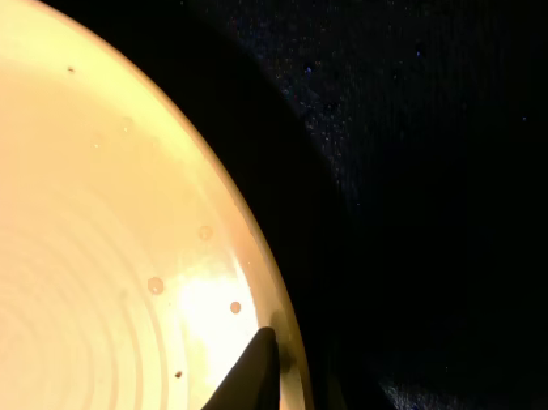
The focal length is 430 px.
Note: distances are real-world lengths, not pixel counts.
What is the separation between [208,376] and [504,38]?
0.10 m

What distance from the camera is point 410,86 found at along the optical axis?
92 millimetres

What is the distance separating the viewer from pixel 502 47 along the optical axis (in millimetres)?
86

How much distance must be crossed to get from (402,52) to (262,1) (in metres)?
0.03

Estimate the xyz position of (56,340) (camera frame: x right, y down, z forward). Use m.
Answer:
(-0.061, 0.038, 0.122)

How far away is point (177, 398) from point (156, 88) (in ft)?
0.26

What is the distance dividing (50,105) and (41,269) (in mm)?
45

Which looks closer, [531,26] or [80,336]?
[531,26]

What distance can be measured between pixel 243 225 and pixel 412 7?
6.1 centimetres

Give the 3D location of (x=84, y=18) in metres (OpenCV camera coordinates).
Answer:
(-0.048, -0.048, 0.111)

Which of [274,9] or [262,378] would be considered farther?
[274,9]

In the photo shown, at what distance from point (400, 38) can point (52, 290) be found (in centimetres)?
11.1

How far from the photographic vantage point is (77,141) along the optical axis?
11.3 centimetres

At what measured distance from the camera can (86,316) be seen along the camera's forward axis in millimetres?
118

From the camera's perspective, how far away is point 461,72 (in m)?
0.09

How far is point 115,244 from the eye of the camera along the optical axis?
0.11m

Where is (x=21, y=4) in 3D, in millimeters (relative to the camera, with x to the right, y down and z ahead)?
(-64, -51, 110)

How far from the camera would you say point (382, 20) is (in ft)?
0.30

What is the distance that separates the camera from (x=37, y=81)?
0.376ft

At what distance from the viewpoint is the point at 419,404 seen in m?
0.10

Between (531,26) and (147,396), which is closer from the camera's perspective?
(531,26)
